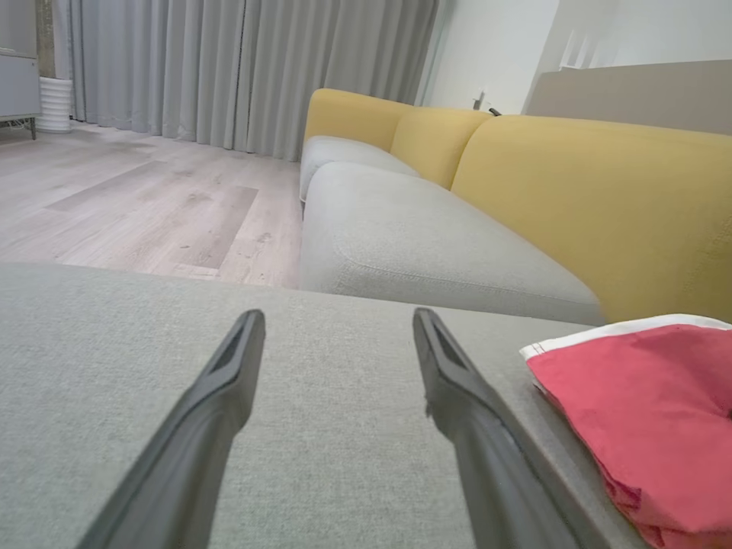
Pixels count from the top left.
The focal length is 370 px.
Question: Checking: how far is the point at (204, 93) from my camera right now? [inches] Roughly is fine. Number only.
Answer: 126

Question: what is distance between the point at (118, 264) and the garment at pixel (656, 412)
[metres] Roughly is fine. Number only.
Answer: 1.26

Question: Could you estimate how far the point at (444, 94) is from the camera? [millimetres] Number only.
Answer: 2826

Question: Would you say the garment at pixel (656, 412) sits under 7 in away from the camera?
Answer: no

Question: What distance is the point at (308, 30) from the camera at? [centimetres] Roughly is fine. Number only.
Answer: 316

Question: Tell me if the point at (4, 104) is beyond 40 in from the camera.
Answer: yes

